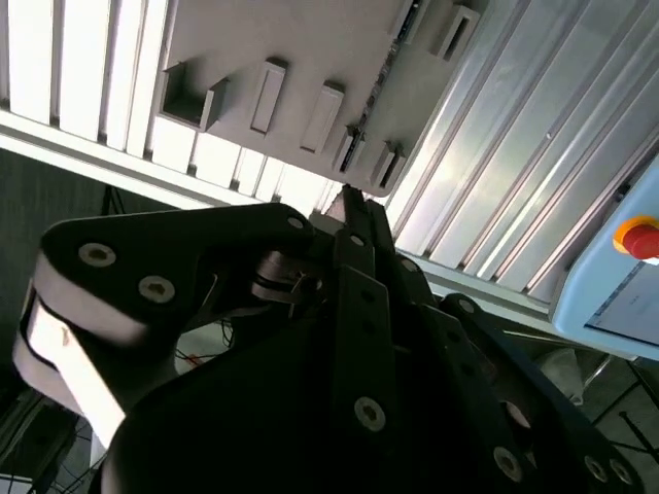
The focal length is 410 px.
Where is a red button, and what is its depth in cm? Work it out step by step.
Pixel: (642, 239)
Endpoints: (640, 225), (640, 259)
Size in the image = 259 - 225 = 34 px
Real size ~ 2.8 cm
Depth = focal length * real size / size in the image = 410 * 2.8 / 34 = 33.8 cm
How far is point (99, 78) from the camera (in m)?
0.328
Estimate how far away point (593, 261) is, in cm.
36.9
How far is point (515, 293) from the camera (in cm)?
43.3
